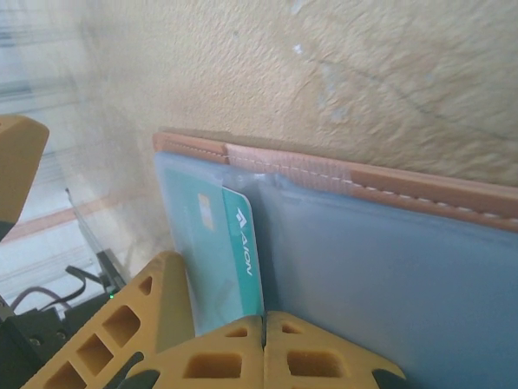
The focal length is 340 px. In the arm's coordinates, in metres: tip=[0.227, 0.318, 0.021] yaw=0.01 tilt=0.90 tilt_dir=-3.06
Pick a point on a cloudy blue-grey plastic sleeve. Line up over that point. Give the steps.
Cloudy blue-grey plastic sleeve: at (405, 286)
Where the gripper would land: (294, 312)
Offset right in the image ≈ 0.029 m
Offset up in the image ≈ 0.033 m
Image right, in the arm's axes = (cos(yaw), sin(yaw)) = (cos(0.01), sin(0.01)) = (1.000, 0.010)
Image up, in the arm's axes = (-sin(yaw), cos(yaw)) = (-0.010, 1.000)
Move = offset right × image right + offset up × image up = 0.029 × (1.000, 0.010) + 0.033 × (-0.010, 1.000) = (0.029, 0.033) m
New position = tip + move = (0.227, 0.318) + (0.029, 0.033) = (0.256, 0.351) m
Distance to move = √(0.029² + 0.033²) = 0.044 m
Lined up already (within 0.02 m)? 0.044 ≥ 0.02, so no
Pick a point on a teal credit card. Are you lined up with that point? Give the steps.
Teal credit card: at (223, 260)
Where the gripper would land: (294, 312)
Offset right in the image ≈ -0.023 m
Offset up in the image ≈ 0.010 m
Image right, in the arm's axes = (cos(yaw), sin(yaw)) = (cos(0.01), sin(0.01)) = (1.000, 0.010)
Image up, in the arm's axes = (-sin(yaw), cos(yaw)) = (-0.010, 1.000)
Move = offset right × image right + offset up × image up = -0.023 × (1.000, 0.010) + 0.010 × (-0.010, 1.000) = (-0.023, 0.010) m
New position = tip + move = (0.227, 0.318) + (-0.023, 0.010) = (0.204, 0.328) m
Distance to move = √((-0.023)² + 0.010²) = 0.025 m
Lined up (within 0.02 m)? 0.025 ≥ 0.02, so no
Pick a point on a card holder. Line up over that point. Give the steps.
Card holder: at (379, 187)
Where the gripper would land: (294, 312)
Offset right in the image ≈ 0.020 m
Offset up in the image ≈ 0.049 m
Image right, in the arm's axes = (cos(yaw), sin(yaw)) = (cos(0.01), sin(0.01)) = (1.000, 0.010)
Image up, in the arm's axes = (-sin(yaw), cos(yaw)) = (-0.010, 1.000)
Move = offset right × image right + offset up × image up = 0.020 × (1.000, 0.010) + 0.049 × (-0.010, 1.000) = (0.020, 0.049) m
New position = tip + move = (0.227, 0.318) + (0.020, 0.049) = (0.247, 0.367) m
Distance to move = √(0.020² + 0.049²) = 0.053 m
Lined up already (within 0.02 m)? 0.053 ≥ 0.02, so no
